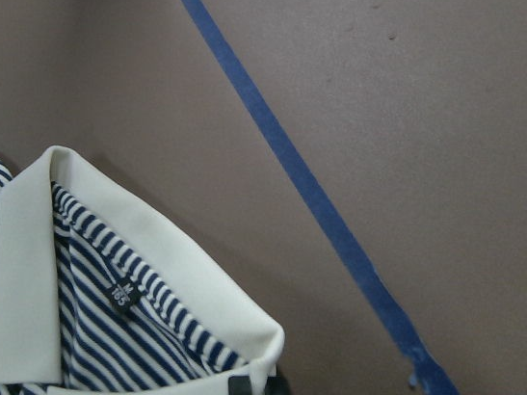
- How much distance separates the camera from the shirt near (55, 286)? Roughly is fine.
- 21 cm.
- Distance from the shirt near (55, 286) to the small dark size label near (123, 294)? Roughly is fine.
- 4 cm.
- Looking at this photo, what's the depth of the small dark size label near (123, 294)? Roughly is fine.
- 20 cm.
